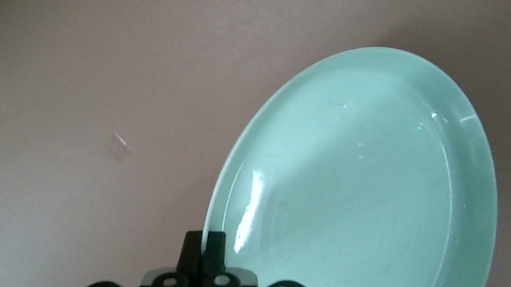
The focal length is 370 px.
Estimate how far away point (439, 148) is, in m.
0.197
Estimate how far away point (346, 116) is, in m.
0.178
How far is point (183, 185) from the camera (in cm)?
39.8
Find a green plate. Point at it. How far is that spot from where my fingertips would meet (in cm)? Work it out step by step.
Where the fingertips would meet: at (204, 253), depth ~ 16.4 cm
Green plate: at (354, 193), depth ~ 18.7 cm
Forward = object depth - fingertip depth = 18.7 - 16.4 = 2.3 cm
Right of the fingertips ~ 7.6 cm
Down from the fingertips ~ -2.2 cm
Straight-line distance = sqrt(forward**2 + right**2 + down**2) = sqrt(2.3**2 + 7.6**2 + (-2.2)**2) = 8.2 cm
